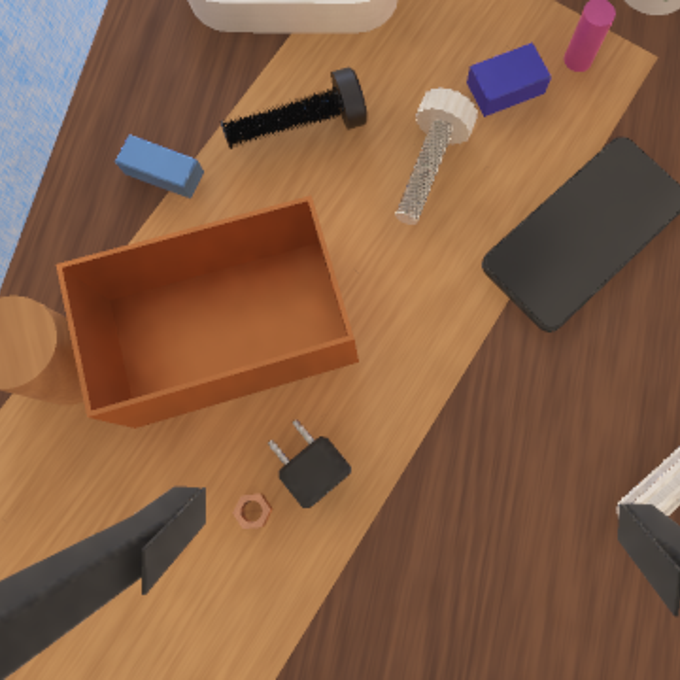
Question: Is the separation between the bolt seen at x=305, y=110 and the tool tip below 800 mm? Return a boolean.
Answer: True

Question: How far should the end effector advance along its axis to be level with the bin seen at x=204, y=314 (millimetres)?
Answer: 261 mm.

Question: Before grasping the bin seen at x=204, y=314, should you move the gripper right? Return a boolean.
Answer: False

